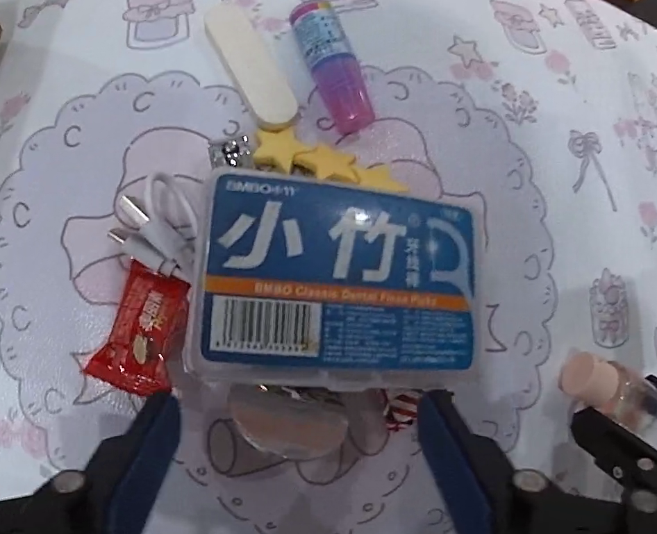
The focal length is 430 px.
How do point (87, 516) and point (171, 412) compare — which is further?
point (171, 412)

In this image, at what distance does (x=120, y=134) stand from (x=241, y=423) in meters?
0.113

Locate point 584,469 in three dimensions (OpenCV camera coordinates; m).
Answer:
(0.127, 0.096, 0.163)

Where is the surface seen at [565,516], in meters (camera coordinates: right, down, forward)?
(0.047, 0.047, 0.063)

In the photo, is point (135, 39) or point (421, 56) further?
point (421, 56)

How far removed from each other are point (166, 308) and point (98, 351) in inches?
1.02

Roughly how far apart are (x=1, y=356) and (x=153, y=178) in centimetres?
8.8

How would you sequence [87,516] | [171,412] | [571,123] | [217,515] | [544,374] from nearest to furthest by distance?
[87,516] < [171,412] < [217,515] < [544,374] < [571,123]

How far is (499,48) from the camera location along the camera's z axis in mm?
187

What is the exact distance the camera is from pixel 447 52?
0.178m

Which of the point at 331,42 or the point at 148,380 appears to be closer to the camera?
the point at 148,380

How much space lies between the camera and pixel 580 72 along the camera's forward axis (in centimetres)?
20.0

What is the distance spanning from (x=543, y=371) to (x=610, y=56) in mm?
215

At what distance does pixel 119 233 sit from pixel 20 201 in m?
0.046

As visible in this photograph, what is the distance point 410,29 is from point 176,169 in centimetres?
12.5

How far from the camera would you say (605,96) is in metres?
0.203

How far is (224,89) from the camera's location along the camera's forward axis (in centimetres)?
15.2

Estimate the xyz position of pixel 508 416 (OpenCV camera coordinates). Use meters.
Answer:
(0.075, 0.061, 0.157)

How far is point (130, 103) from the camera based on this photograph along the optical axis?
0.471 ft

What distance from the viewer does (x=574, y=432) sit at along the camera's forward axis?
0.513 feet

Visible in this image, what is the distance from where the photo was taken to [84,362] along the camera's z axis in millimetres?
127

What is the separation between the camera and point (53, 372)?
0.124m

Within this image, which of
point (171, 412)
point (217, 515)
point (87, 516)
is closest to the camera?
point (87, 516)
